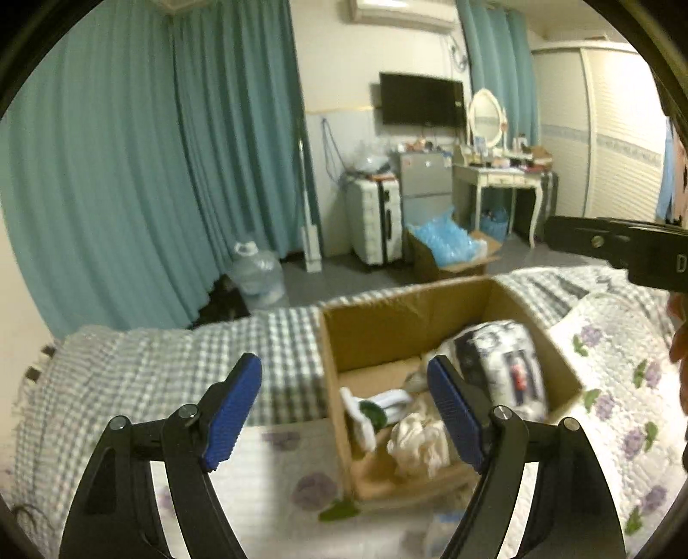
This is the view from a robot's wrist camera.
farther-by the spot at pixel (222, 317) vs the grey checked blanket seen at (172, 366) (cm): 116.0
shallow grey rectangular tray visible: no
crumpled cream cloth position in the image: (424, 443)
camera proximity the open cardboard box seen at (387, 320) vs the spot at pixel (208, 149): open cardboard box seen at (387, 320)
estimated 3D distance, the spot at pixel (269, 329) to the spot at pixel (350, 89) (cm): 187.1
